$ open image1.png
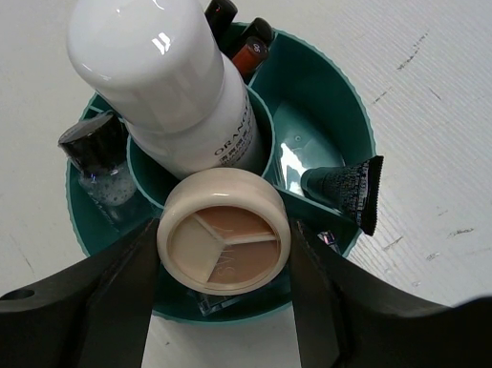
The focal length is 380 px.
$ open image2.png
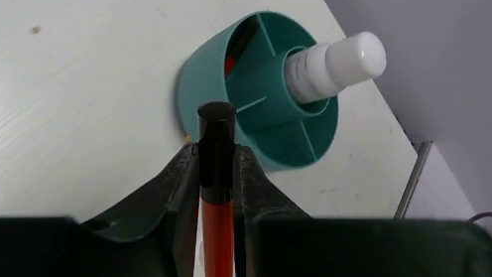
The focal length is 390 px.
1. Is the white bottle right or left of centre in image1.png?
Left
